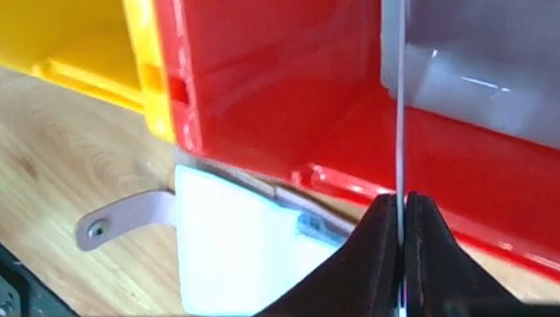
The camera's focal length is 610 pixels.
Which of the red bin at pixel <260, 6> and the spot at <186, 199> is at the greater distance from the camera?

the spot at <186, 199>

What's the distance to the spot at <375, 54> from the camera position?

7.4in

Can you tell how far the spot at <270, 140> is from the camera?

6.5in

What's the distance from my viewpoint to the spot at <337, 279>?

3.5in

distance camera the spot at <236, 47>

5.6in

